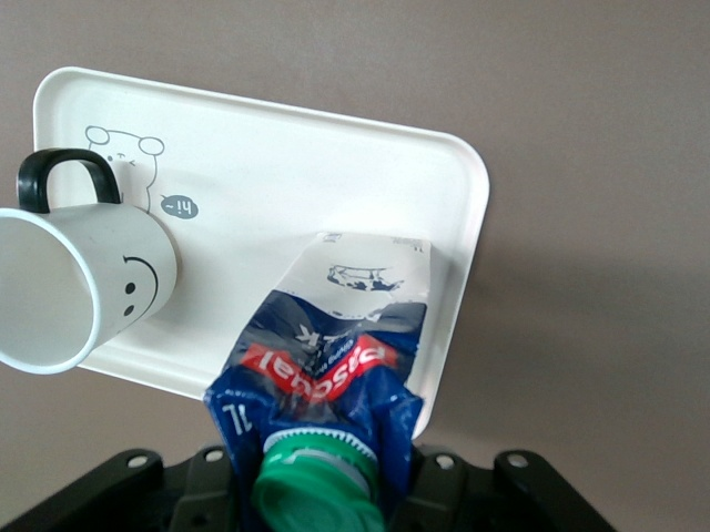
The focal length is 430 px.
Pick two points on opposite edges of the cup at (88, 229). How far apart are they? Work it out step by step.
Actual span ~ 12.5 cm
Edge pixels: (88, 151), (88, 353)
Span in pixels = 353 - 151 = 202 px
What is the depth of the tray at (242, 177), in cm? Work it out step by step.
Actual span ~ 19.1 cm
Edge pixels: (222, 364), (269, 103)
Span in pixels = sqrt((269 - 222)**2 + (364 - 103)**2) = 265 px
Distance = focal length * actual span / span in pixels = 430 * 19.1 / 265 = 31.0 cm
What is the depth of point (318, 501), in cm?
9.6
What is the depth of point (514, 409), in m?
0.30
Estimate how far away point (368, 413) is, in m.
0.11
